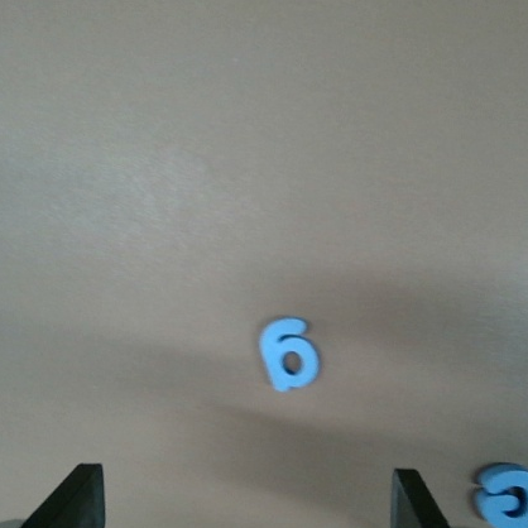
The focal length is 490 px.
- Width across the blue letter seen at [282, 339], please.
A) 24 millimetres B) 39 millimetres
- A
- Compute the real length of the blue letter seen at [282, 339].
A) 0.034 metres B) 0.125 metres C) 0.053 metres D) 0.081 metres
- A
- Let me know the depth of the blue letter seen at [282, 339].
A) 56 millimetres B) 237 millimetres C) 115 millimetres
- B
